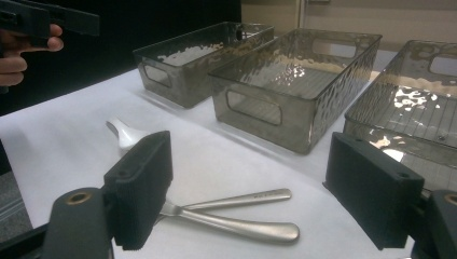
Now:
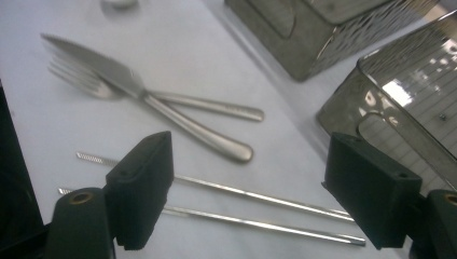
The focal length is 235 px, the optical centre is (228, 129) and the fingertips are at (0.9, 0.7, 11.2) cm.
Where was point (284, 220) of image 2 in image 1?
out of view
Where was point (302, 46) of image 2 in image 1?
[295, 127]
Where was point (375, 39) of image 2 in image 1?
[346, 103]
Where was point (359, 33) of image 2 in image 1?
[332, 102]
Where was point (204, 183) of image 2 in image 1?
out of view
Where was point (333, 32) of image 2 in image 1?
[314, 106]
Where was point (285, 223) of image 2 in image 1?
out of view
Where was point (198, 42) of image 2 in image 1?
[208, 154]
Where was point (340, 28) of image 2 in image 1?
[317, 101]
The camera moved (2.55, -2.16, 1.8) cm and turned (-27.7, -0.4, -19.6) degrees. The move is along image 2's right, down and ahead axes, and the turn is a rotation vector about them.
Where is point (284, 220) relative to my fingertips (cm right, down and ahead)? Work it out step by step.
Match in image 1: out of view, so can't triangulate
Depth by eye ≈ 18.9 cm
Right of the camera = (x − centre x) × depth / focal length = (284 − 228) × 18.9 / 235 = 4.5 cm
Down from the camera = (y − centre y) × depth / focal length = (220 − 129) × 18.9 / 235 = 7.3 cm
Offset = (right, down, depth) − fingertips = (4.5, 7.3, 18.9) − (0.9, 0.7, 11.2) = (3.6, 6.6, 7.7) cm
Is that point where the fingertips would close? no
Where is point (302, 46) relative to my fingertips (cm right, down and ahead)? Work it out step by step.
Match in image 1: (295, 127)
Lens distortion: small
Without the rotation = (295, 127) rotated by (27.7, 0.4, 19.6) degrees = (321, 33)
Disparity in x = 321 − 302 = 19 px
Pixels from centre = 321 − 228 = 93 px
Depth = (focal length × move right − pixels from centre × move ahead) / disparity = (235 × 2.55 − 93 × 1.8) / 19 = (599.25 − 167.4) / 19 = 431.85 / 19 = 22.7 cm
Right of the camera = (x − centre x) × depth / focal length = (302 − 228) × 22.7 / 235 = 7.1 cm
Down from the camera = (y − centre y) × depth / focal length = (46 − 129) × 22.7 / 235 = -8.0 cm
Offset = (right, down, depth) − fingertips = (7.1, -8.0, 22.7) − (0.9, 0.7, 11.2) = (6.2, -8.7, 11.5) cm
Is that point where the fingertips would close? no
